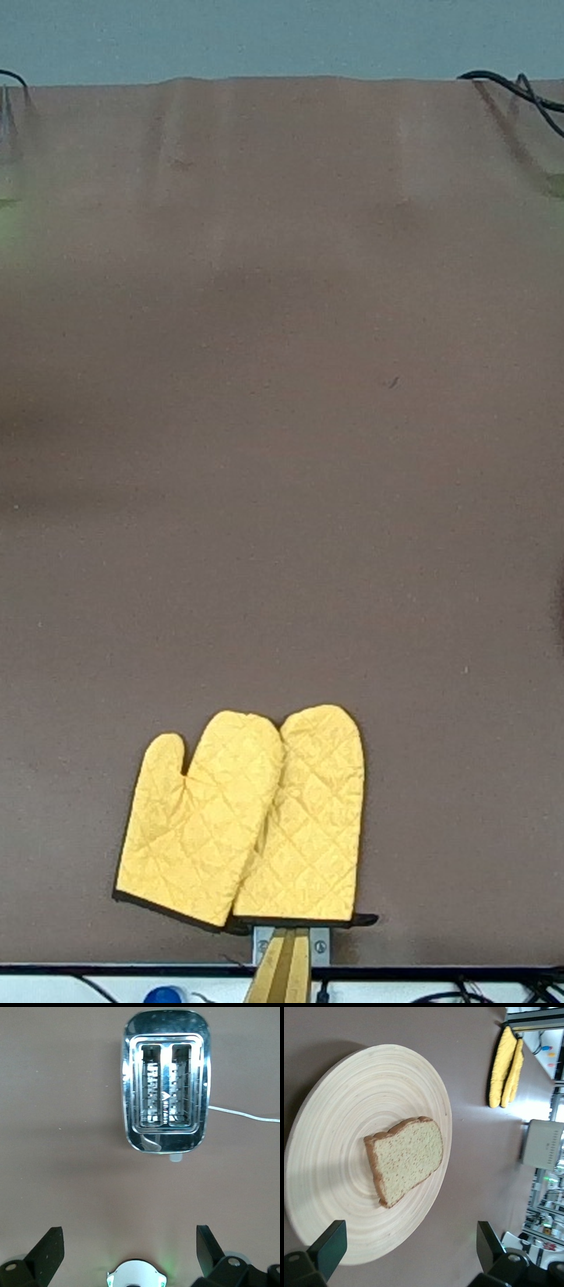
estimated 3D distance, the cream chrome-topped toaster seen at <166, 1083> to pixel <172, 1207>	38.6 cm
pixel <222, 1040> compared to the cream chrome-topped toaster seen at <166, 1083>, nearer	the cream chrome-topped toaster seen at <166, 1083>
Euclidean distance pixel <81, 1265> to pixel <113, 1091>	55.1 cm
